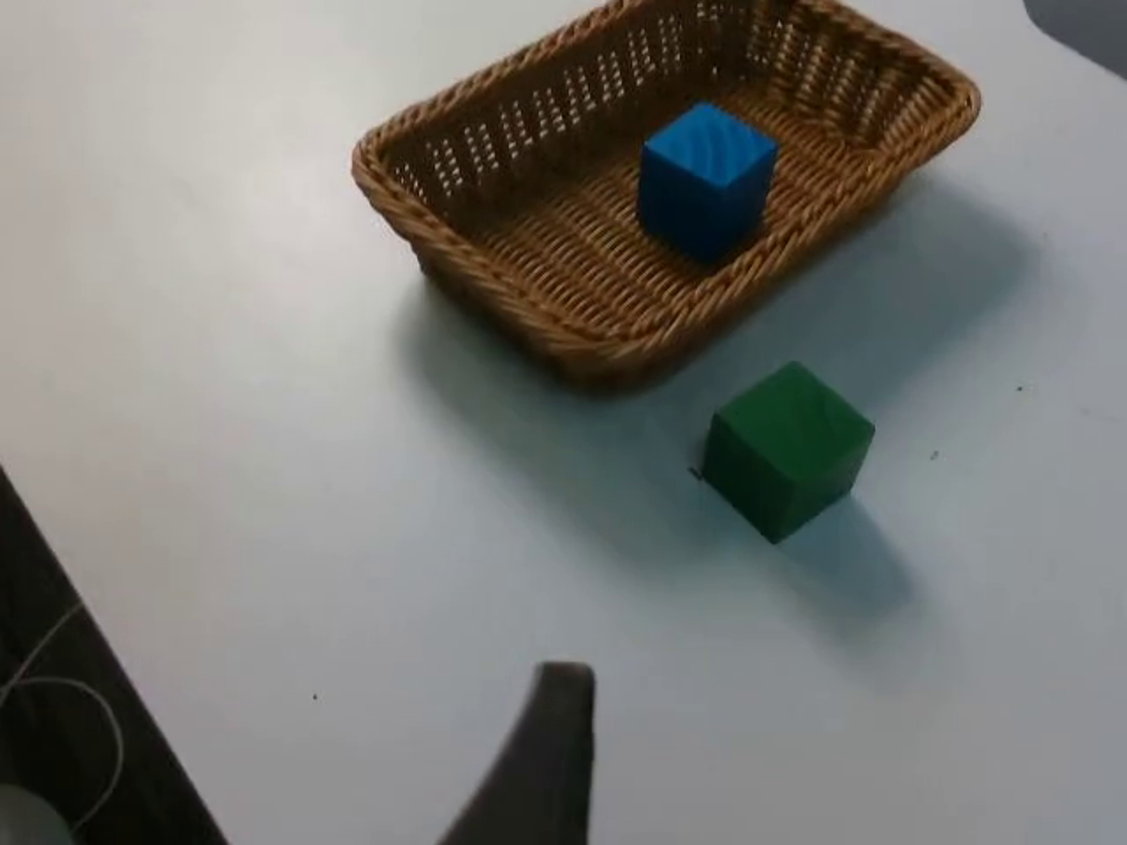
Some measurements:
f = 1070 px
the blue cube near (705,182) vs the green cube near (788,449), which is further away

the blue cube

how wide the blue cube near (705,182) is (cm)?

about 7.4 centimeters

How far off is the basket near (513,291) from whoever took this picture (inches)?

about 18.4 inches

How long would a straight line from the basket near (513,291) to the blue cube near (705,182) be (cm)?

about 12.0 centimeters

